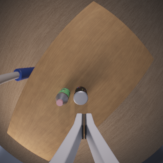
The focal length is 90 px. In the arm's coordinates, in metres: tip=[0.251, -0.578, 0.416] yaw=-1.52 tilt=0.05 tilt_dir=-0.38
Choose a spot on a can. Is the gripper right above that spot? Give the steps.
Can: at (80, 96)
Spot straight below the gripper: (82, 76)
Error right in the image ≈ -0.008 m
Error up in the image ≈ -0.083 m
Image right, in the arm's axes = (cos(yaw), sin(yaw)) = (cos(-1.52), sin(-1.52)) = (0.051, -0.999)
Image up, in the arm's axes = (-sin(yaw), cos(yaw)) = (0.999, 0.051)
Move = error right · image right + error up · image up = -0.008 · (0.051, -0.999) + (-0.083) · (0.999, 0.051) = (-0.083, 0.004) m
Target = tip + move = (0.251, -0.578) + (-0.083, 0.004) = (0.168, -0.574) m
Length of the move = √((-0.083)² + 0.004²) = 0.083 m
Lined up (within 0.02 m)? 0.083 ≥ 0.02, so no
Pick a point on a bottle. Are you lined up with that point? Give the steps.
Bottle: at (62, 97)
Spot straight below the gripper: (82, 76)
Error right in the image ≈ -0.094 m
Error up in the image ≈ -0.080 m
Image right, in the arm's axes = (cos(yaw), sin(yaw)) = (cos(-1.52), sin(-1.52)) = (0.051, -0.999)
Image up, in the arm's axes = (-sin(yaw), cos(yaw)) = (0.999, 0.051)
Move = error right · image right + error up · image up = -0.094 · (0.051, -0.999) + (-0.080) · (0.999, 0.051) = (-0.085, 0.090) m
Target = tip + move = (0.251, -0.578) + (-0.085, 0.090) = (0.166, -0.488) m
Length of the move = √((-0.085)² + 0.090²) = 0.124 m
Lined up (within 0.02 m)? 0.124 ≥ 0.02, so no
